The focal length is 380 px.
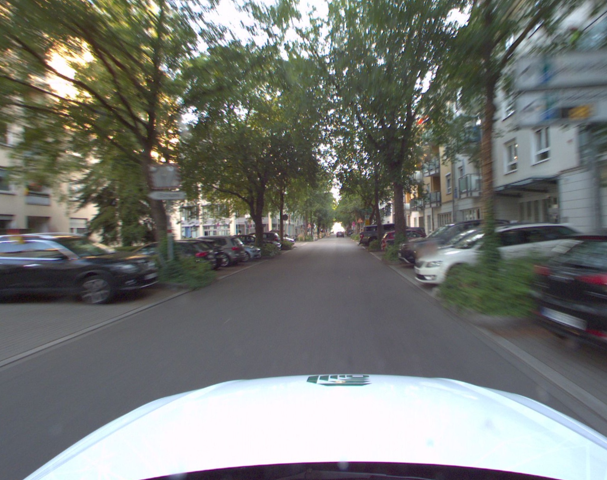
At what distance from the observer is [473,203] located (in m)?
24.0

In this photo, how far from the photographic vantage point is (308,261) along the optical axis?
20060 millimetres

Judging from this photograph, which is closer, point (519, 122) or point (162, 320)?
point (519, 122)

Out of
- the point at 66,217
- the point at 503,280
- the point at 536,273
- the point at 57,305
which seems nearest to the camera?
the point at 536,273

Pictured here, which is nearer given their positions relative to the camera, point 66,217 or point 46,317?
point 46,317

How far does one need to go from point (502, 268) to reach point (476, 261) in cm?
133

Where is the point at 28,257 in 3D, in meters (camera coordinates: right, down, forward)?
(-6.46, 0.40, 9.64)

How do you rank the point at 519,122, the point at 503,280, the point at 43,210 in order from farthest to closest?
the point at 43,210 > the point at 503,280 > the point at 519,122

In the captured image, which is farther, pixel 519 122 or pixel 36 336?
pixel 36 336

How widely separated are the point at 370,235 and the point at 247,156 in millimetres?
15440

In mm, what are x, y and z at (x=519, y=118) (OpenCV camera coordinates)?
(3354, -1851, 5605)

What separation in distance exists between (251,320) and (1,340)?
3.90 meters

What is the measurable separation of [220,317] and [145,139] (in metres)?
6.77

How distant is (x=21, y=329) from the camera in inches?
283

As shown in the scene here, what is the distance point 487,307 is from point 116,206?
23.3 meters

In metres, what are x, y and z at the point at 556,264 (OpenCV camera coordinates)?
(3.03, 0.30, 4.32)

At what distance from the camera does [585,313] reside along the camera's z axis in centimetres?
380

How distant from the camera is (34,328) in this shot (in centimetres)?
728

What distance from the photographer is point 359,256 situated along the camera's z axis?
2291 cm

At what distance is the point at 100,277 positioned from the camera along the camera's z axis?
9533 mm

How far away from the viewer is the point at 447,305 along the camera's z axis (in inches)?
278

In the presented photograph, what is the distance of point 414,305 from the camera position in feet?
25.4

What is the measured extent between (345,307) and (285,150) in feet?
46.3
